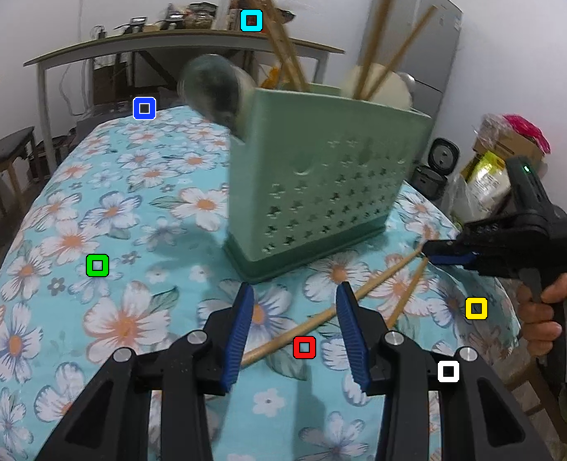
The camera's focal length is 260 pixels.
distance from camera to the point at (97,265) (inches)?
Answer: 6.5 in
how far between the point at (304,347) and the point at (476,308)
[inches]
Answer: 7.5 in
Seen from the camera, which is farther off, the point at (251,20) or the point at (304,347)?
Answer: the point at (251,20)
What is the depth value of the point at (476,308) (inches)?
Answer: 7.8 in
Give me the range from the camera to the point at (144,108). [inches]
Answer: 38.9 in
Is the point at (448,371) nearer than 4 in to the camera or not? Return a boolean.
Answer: true
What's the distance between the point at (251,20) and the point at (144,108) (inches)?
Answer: 26.7 in
